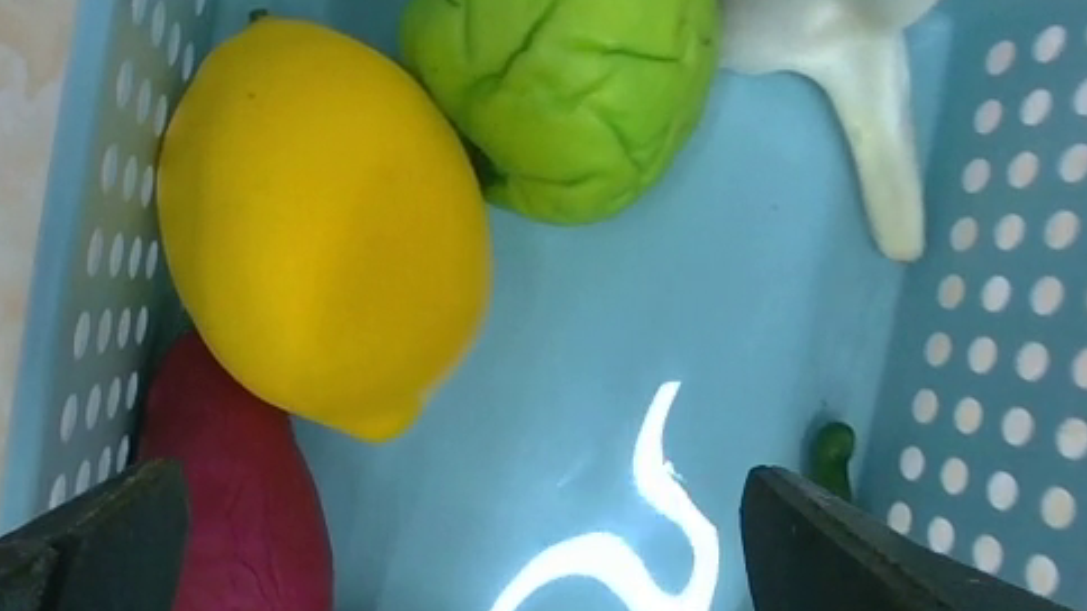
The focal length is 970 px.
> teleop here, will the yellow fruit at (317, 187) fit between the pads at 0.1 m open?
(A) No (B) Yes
B
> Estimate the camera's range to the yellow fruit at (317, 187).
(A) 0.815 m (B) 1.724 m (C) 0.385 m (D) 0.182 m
D
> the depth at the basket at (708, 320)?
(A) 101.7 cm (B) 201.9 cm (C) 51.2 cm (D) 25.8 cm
D
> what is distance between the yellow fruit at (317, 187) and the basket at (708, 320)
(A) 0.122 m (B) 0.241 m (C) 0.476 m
A
